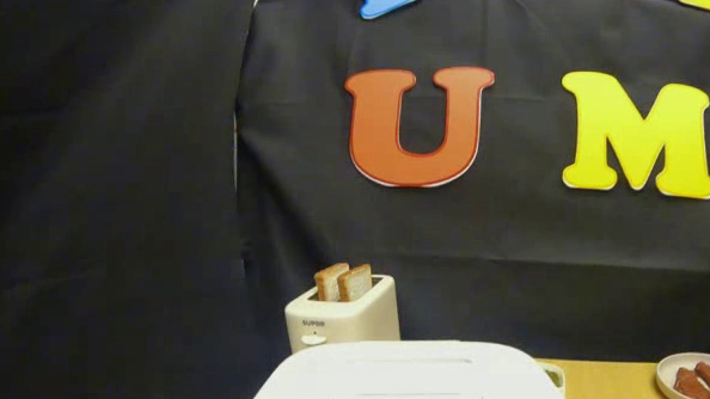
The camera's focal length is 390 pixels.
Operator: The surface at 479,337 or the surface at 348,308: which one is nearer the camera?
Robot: The surface at 348,308.
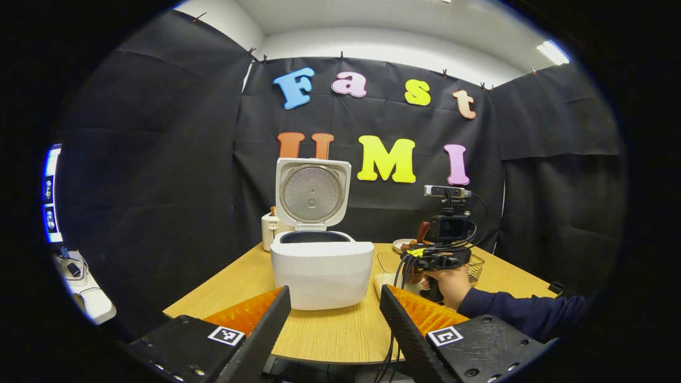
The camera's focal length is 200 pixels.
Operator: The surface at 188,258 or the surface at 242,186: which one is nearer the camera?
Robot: The surface at 188,258.
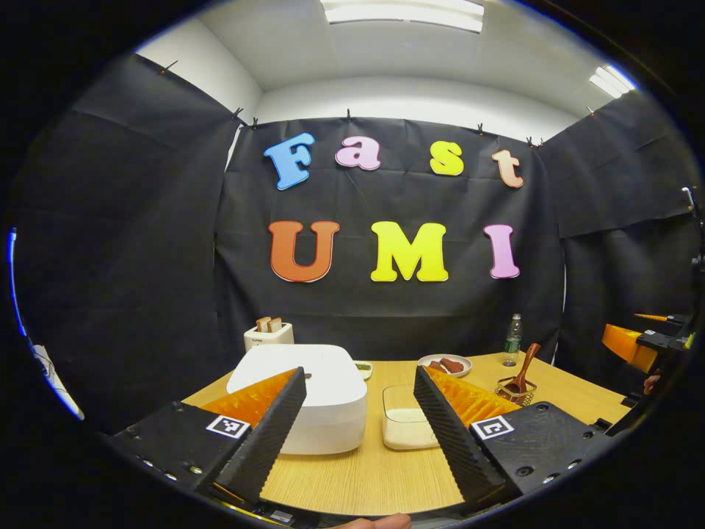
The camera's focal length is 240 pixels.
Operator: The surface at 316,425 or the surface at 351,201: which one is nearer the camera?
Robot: The surface at 316,425.
